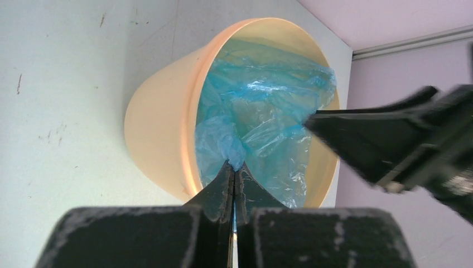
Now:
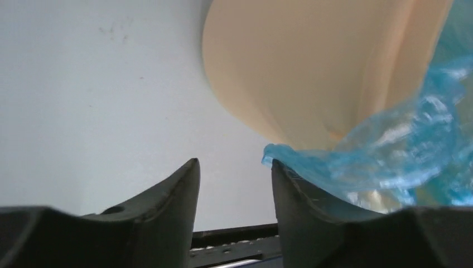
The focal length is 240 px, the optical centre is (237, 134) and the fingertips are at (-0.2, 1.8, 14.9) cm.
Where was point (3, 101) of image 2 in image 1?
out of view
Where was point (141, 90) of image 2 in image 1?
[76, 176]
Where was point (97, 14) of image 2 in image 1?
[36, 127]
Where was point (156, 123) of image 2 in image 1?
[91, 200]
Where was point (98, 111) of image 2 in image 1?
[37, 200]
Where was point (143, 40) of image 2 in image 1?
[75, 138]
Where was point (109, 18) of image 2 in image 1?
[47, 128]
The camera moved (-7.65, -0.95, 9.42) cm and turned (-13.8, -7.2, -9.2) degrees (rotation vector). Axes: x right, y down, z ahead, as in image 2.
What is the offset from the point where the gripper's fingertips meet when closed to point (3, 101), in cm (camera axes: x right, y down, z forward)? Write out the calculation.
In image 1: out of view, so can't triangulate
Depth ≈ 21.4 cm
Right of the camera ≈ -21.1 cm
Down from the camera ≈ -3.0 cm
From the fingertips = (right, down, depth) - fingertips = (-21.1, -3.0, 21.4) - (-0.2, 1.8, 14.9) = (-20.9, -4.8, 6.5) cm
Between the fingers? no
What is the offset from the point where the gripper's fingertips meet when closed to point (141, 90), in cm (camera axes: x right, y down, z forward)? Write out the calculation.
In image 1: (76, 176)
Lens distortion: small, but the parallax is too slight for a reliable depth
Depth ≈ 27.2 cm
Right of the camera = (x - centre x) · depth / focal length = (141 - 237) · 27.2 / 240 = -10.9 cm
Down from the camera = (y - centre y) · depth / focal length = (90 - 134) · 27.2 / 240 = -5.0 cm
From the fingertips = (right, down, depth) - fingertips = (-10.9, -5.0, 27.2) - (-0.2, 1.8, 14.9) = (-10.7, -6.8, 12.3) cm
Between the fingers? no
